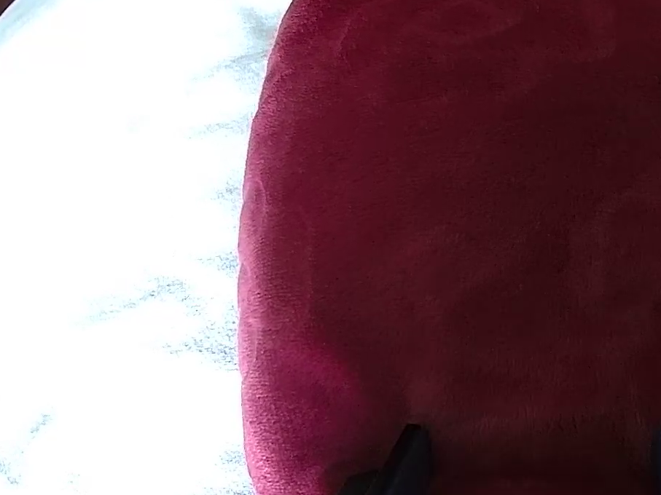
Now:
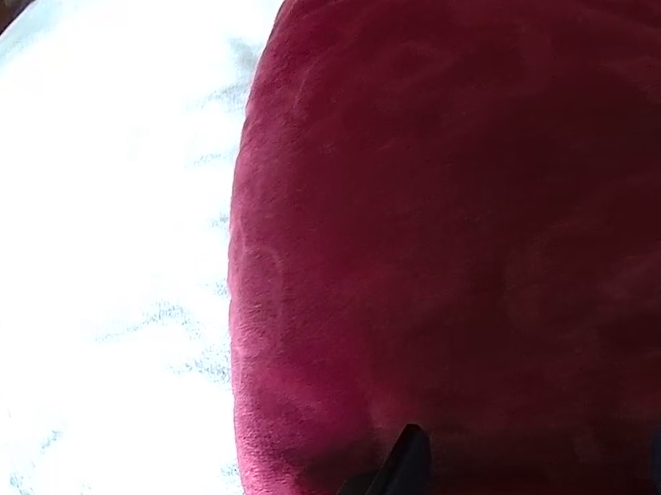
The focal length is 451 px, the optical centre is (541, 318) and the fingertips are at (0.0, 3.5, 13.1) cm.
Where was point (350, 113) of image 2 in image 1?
[396, 66]
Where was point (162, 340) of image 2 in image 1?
[159, 317]
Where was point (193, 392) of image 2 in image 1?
[192, 374]
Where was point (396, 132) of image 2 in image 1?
[449, 88]
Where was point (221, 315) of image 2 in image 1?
[226, 290]
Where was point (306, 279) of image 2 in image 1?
[341, 242]
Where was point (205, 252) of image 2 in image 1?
[209, 225]
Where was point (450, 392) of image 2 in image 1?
[498, 374]
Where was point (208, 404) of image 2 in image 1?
[206, 386]
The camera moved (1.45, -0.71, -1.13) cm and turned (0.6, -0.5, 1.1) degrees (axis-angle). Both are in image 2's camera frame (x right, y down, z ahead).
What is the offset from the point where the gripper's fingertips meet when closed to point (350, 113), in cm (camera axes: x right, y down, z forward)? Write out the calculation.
Same point in image 1: (396, 66)
Lens distortion: too large to triangulate
Estimated depth ≈ 12.5 cm
Right of the camera ≈ -6.2 cm
Down from the camera ≈ -6.6 cm
Offset = (right, down, depth) − fingertips = (-6.2, -6.6, 12.5) − (0.0, 3.5, 13.1) = (-6.2, -10.1, -0.6) cm
Would closing now pinch that exact spot? no
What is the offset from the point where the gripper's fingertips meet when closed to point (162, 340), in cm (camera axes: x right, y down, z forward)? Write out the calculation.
Same point in image 1: (159, 317)
Lens distortion: too large to triangulate
Estimated depth ≈ 18.9 cm
Right of the camera ≈ -21.7 cm
Down from the camera ≈ 1.3 cm
Offset = (right, down, depth) − fingertips = (-21.7, 1.3, 18.9) − (0.0, 3.5, 13.1) = (-21.7, -2.2, 5.8) cm
Would closing now pinch that exact spot? no
